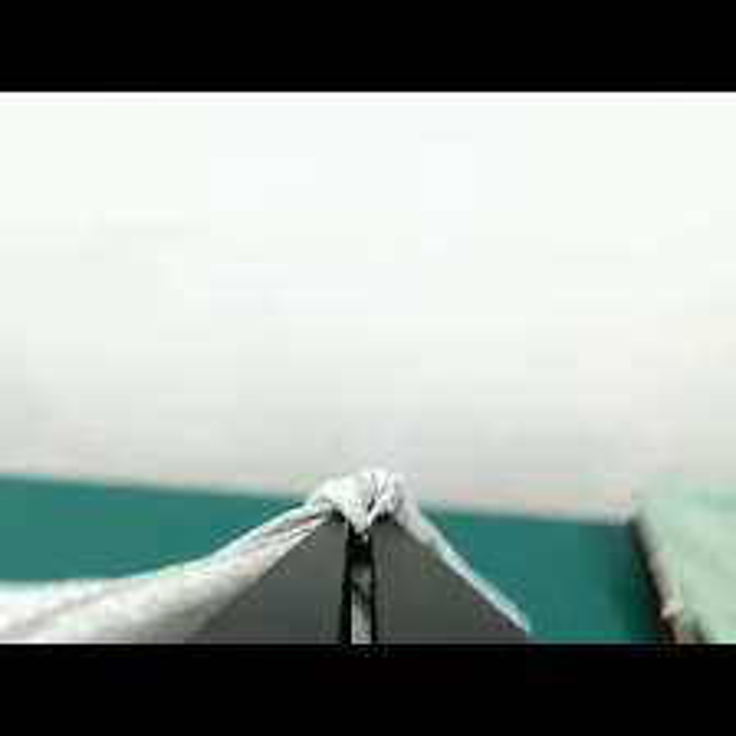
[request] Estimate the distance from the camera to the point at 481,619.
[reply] 4.3 in
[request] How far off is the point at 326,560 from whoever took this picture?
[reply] 5.2 in
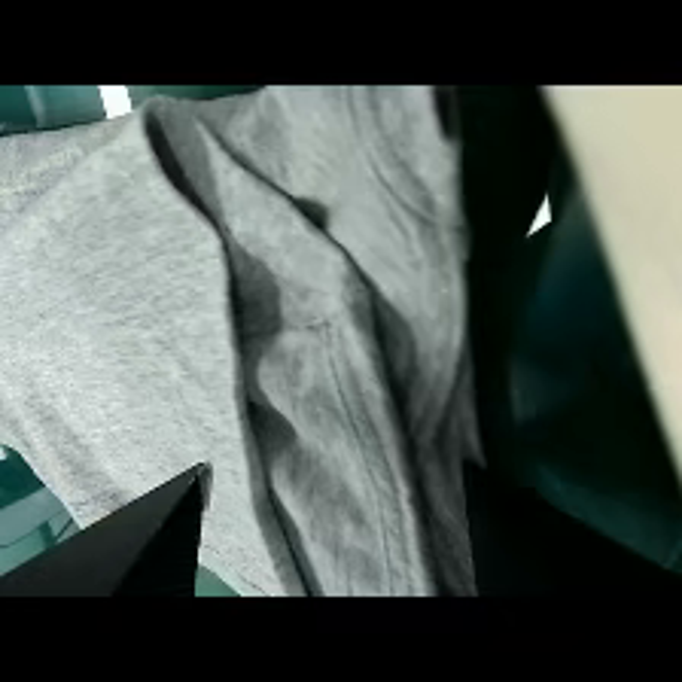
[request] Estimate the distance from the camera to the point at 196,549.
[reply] 6.4 in
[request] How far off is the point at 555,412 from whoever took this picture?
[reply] 5.6 in
